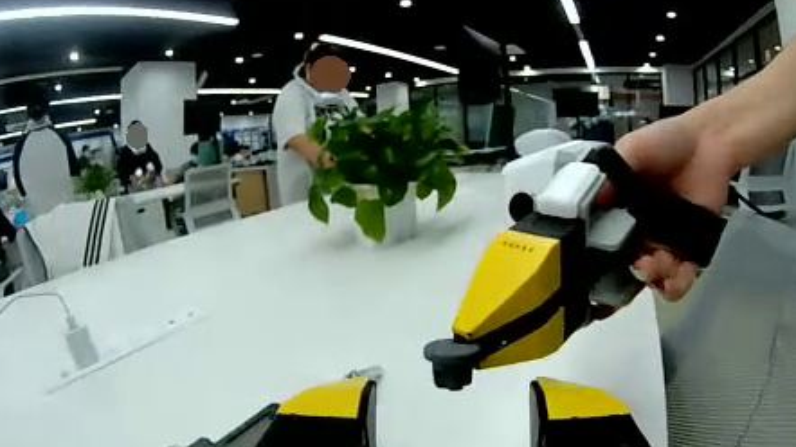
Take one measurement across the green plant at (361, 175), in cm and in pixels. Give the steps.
Real span: about 27.1 cm
Endpoints: (314, 182), (446, 165)
Apparent span = sqrt((446 - 314)^2 + (182 - 165)^2) = 133 px
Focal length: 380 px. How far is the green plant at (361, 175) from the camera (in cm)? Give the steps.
Distance = focal length * real span / apparent span = 380 * 27.1 / 133 = 77.4 cm
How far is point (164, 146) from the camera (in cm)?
420.2
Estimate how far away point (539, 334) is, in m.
0.142
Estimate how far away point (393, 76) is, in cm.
567.3
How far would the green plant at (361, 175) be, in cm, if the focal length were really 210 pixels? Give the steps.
Distance = focal length * real span / apparent span = 210 * 27.1 / 133 = 42.8 cm
